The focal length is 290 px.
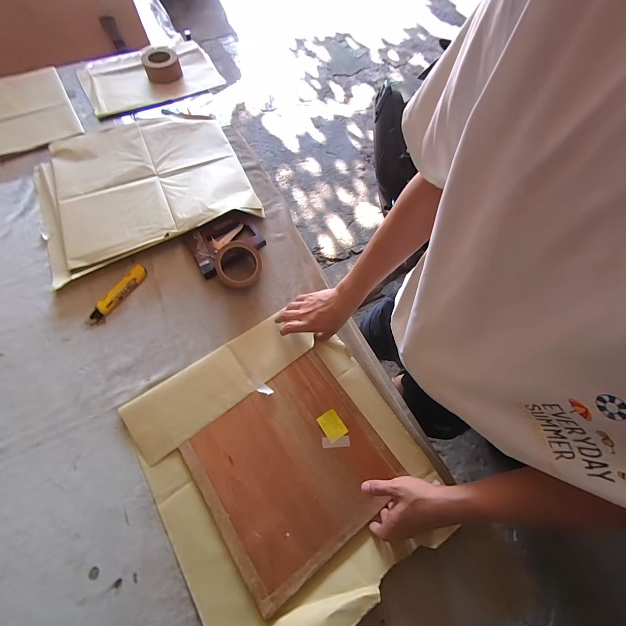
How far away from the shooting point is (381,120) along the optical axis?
1326 millimetres

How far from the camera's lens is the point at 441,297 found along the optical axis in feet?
1.02

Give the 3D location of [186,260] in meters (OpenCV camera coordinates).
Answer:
(-0.292, -0.121, 0.669)

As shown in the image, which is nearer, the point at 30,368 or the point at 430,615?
the point at 430,615

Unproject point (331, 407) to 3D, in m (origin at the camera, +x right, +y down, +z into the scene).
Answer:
(0.035, 0.181, 0.553)

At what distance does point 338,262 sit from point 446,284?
1357 mm

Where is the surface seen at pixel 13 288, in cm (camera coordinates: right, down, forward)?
(-65.1, -5.4, 63.2)

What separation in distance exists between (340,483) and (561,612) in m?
1.28

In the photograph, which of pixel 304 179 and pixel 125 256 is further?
pixel 304 179

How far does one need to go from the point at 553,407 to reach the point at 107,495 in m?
0.63

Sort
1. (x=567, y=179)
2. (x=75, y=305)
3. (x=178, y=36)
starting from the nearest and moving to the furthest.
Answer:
(x=567, y=179) < (x=75, y=305) < (x=178, y=36)

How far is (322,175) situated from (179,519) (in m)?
1.89

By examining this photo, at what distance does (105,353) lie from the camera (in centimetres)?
58.0

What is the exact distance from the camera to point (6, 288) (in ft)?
2.07

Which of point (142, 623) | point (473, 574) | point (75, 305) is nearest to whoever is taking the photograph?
point (142, 623)

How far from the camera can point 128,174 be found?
756 mm

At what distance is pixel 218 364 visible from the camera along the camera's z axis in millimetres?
572

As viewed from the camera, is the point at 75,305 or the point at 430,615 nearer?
the point at 430,615

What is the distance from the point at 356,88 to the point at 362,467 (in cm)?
274.9

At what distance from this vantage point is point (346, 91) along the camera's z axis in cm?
230.5

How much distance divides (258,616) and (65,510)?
0.35m

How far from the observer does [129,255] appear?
654mm

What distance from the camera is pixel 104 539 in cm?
45.6
